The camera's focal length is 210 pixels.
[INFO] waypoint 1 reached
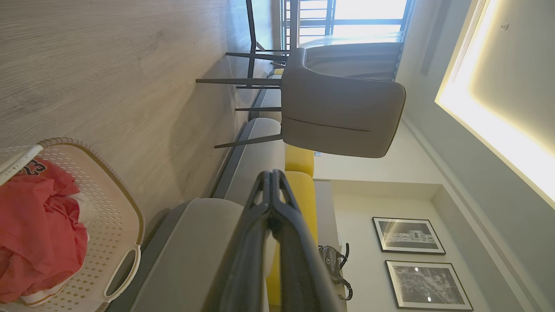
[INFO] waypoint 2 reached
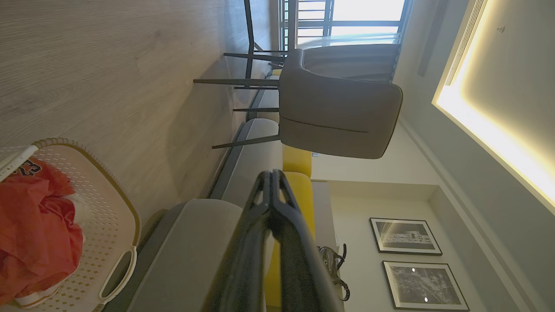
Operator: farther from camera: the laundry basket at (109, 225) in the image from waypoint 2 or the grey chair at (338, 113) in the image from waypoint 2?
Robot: I'd go with the grey chair.
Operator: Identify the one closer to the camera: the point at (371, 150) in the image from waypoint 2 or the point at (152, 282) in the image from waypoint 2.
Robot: The point at (152, 282) in the image from waypoint 2 is closer.
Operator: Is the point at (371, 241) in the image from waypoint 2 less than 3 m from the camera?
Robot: Yep
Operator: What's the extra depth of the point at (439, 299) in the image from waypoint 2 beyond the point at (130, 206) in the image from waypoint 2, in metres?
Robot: 1.24 m.
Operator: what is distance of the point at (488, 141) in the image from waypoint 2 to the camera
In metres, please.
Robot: Depth: 1.87 m.
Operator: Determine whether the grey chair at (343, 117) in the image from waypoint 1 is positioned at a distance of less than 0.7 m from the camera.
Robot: Nope
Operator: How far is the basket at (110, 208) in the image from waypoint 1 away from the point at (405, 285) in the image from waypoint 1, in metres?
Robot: It's about 2.31 m.
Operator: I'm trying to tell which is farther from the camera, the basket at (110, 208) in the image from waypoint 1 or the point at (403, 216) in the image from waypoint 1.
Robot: I'd go with the point at (403, 216) in the image from waypoint 1.
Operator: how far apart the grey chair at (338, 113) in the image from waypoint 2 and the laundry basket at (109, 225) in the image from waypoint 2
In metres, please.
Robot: Looks like 0.89 m.
